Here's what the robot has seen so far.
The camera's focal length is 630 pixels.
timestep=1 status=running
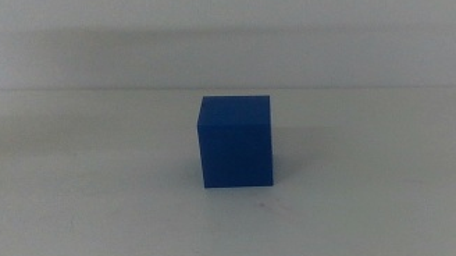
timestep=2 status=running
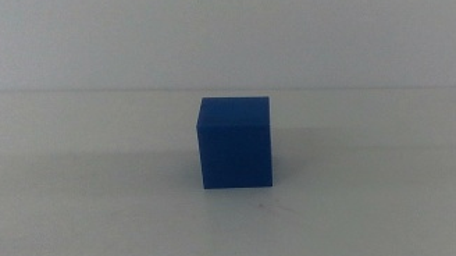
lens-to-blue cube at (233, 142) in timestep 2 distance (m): 0.449
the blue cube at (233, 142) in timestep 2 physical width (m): 0.051
